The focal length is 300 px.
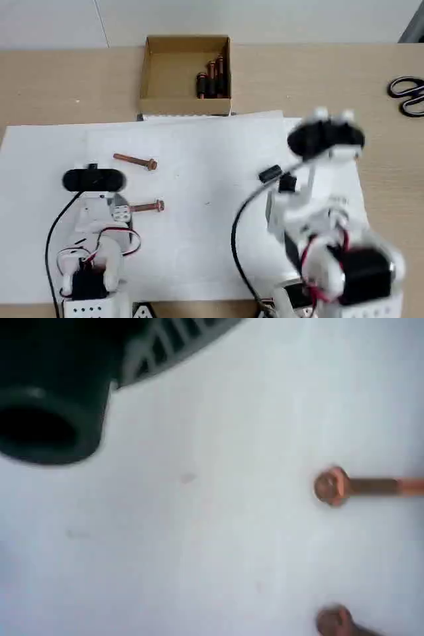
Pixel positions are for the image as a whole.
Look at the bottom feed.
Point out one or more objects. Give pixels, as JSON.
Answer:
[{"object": "black sleeve", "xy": [50, 417]}]

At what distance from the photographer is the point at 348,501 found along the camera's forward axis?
0.266 metres

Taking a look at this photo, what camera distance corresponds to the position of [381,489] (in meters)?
0.257
